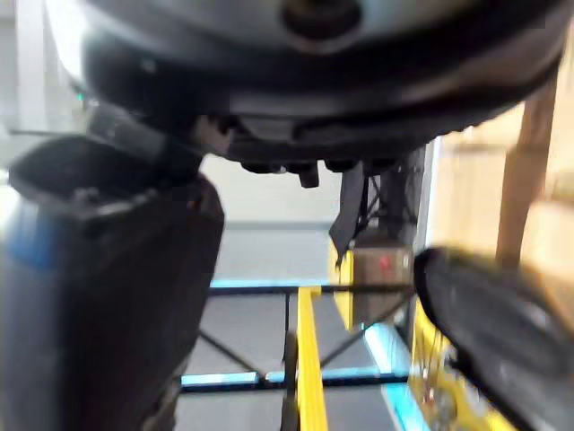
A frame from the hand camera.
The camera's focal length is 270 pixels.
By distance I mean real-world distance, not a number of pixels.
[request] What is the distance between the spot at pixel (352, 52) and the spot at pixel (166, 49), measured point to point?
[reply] 3.2 centimeters
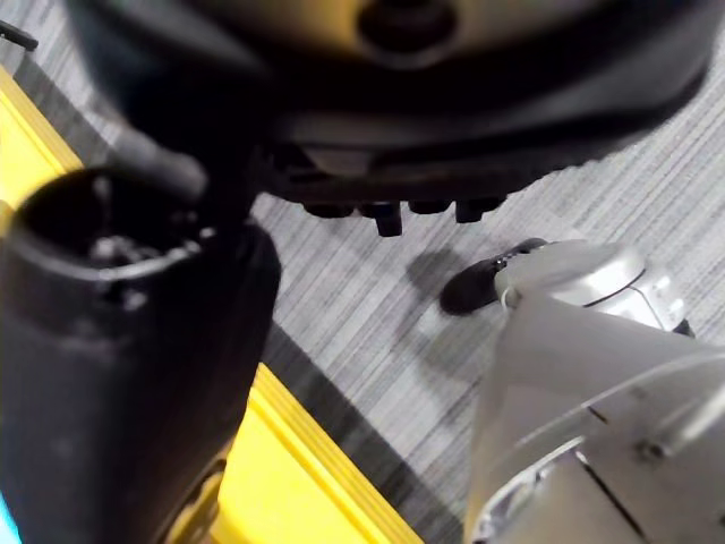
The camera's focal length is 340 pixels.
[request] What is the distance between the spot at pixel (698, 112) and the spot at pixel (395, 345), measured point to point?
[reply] 57.6 centimeters
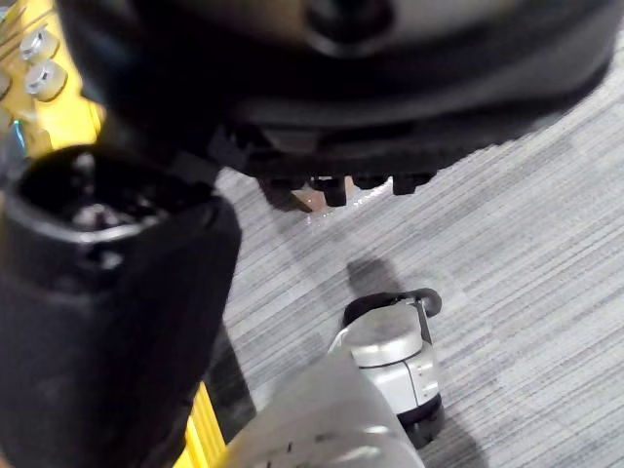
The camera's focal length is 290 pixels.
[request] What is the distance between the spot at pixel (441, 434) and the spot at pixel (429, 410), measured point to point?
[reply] 36.7 centimeters
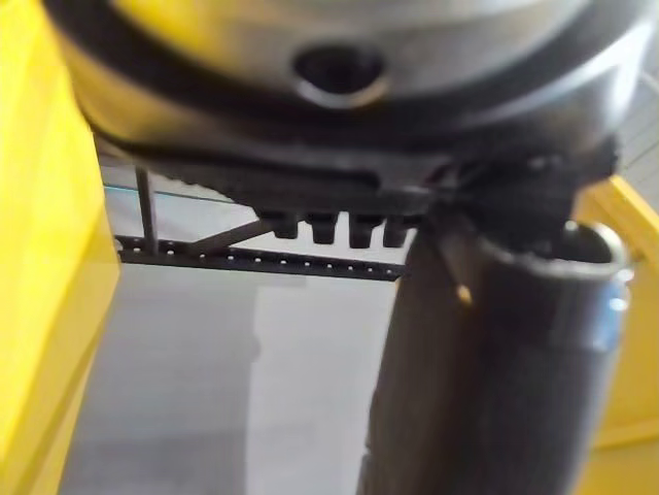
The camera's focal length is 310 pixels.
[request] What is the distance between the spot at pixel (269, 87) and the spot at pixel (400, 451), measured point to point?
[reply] 7.2 centimeters
